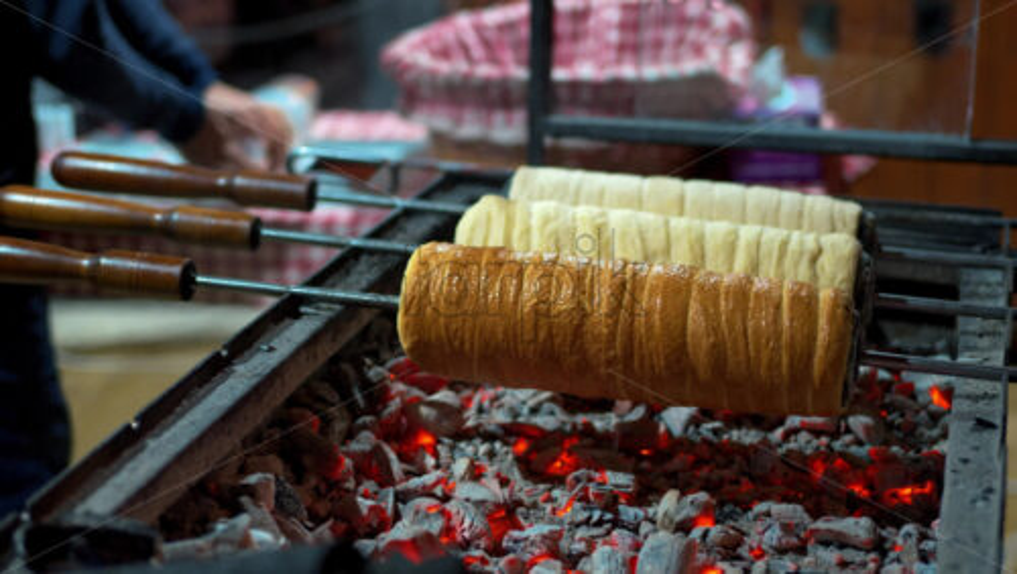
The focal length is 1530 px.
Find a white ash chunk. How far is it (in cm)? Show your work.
Position in the image: (845, 532)
Edges: (808, 530), (877, 534)
Size in pixels = sqrt((877 - 808)**2 + (534 - 530)**2) = 69 px
True size ~ 4.0 cm
Distance = focal length * true size / size in pixels = 1530 * 4.0 / 69 = 88.7 cm
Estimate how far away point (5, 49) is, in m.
1.215
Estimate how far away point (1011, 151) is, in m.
1.136
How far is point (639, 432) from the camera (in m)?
0.994
